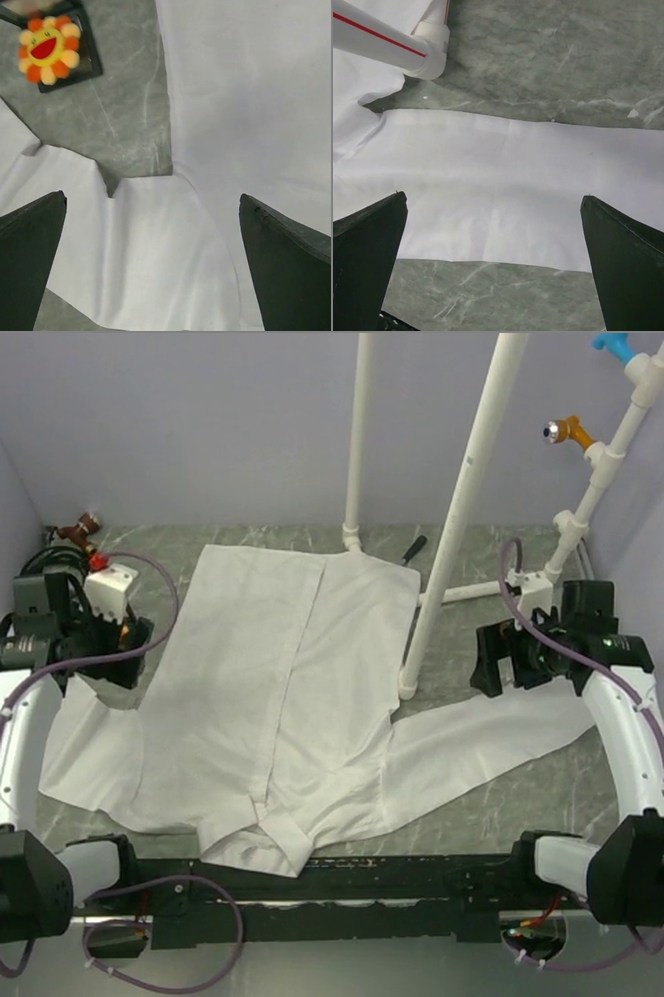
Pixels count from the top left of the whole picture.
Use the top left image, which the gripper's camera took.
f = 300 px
left or right from the gripper to the brooch at pixel (49,49) = left
fingers to the small black tray at pixel (85,56) forward along the approach axis = 198 mm
the small black tray at pixel (85,56) L/R of the fingertips = left
the brooch at pixel (49,49) forward separation from the gripper tips along the approach axis = 184 mm
